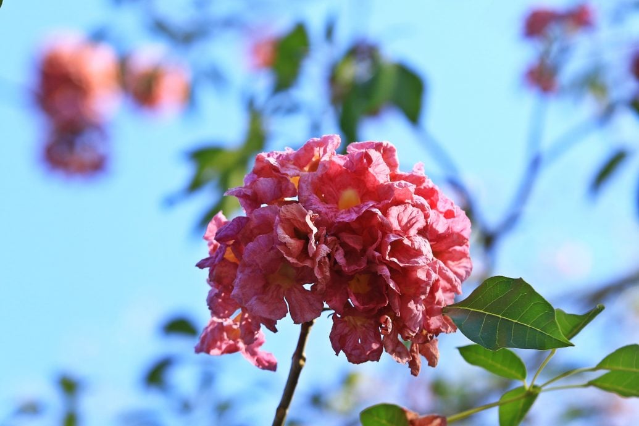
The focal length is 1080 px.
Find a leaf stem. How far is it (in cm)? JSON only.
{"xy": [568, 375], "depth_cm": 64.7}
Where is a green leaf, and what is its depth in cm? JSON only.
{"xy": [507, 316], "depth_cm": 57.8}
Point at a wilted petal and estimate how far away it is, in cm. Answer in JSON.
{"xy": [357, 337], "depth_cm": 58.0}
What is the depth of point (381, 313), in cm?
58.2
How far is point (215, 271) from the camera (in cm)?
60.5
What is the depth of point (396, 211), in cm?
58.5
